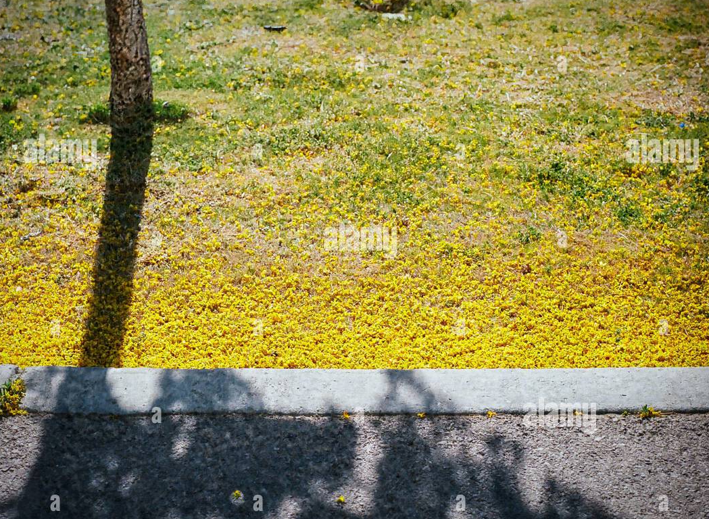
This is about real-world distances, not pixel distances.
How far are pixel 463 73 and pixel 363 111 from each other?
192 cm

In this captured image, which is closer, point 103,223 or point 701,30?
point 103,223

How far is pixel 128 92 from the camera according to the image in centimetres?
892

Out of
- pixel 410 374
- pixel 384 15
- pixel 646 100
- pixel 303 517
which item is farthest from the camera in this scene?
pixel 384 15

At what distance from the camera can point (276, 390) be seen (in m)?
5.61

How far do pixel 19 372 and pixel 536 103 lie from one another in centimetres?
732

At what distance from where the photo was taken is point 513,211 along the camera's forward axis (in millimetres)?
7765

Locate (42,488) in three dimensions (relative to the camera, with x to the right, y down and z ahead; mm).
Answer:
(-2249, 1649, 4886)

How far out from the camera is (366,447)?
5.19 meters

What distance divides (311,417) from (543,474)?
1.83 meters

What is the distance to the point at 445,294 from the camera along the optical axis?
22.3 feet

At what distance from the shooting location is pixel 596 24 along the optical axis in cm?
1134

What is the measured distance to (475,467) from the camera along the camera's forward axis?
504cm

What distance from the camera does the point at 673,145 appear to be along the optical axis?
862 centimetres

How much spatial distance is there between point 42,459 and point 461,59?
822cm

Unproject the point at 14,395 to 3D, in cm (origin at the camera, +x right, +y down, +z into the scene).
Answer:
(-274, 110, 548)

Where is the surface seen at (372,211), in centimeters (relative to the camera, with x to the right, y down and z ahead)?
(20, -54, 776)

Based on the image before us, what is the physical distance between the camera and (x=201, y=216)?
769 cm

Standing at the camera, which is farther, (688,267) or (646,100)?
(646,100)

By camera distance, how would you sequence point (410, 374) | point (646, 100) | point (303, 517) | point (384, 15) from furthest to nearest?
point (384, 15) → point (646, 100) → point (410, 374) → point (303, 517)

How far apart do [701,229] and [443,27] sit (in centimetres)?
584

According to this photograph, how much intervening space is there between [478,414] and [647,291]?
2.52 m
